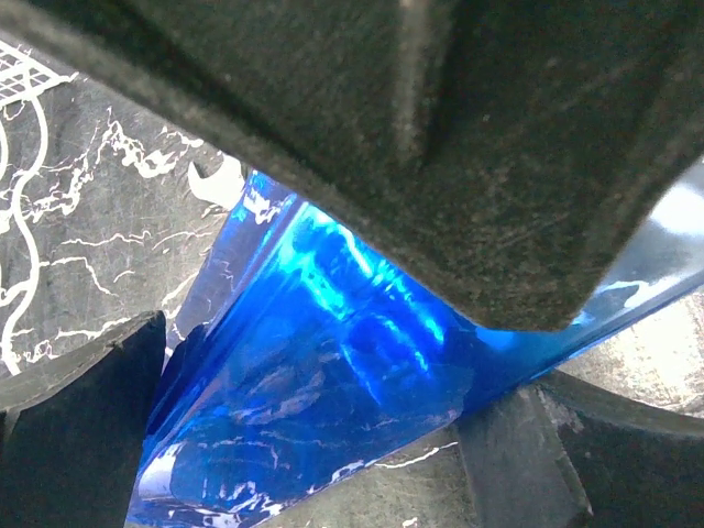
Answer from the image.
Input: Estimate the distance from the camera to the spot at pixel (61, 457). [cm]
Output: about 8.0 cm
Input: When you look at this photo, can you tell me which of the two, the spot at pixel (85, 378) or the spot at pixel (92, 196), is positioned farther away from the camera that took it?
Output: the spot at pixel (92, 196)
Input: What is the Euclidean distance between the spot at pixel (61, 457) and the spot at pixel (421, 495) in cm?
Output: about 16.6 cm
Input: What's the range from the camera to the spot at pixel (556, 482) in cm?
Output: about 8.3 cm
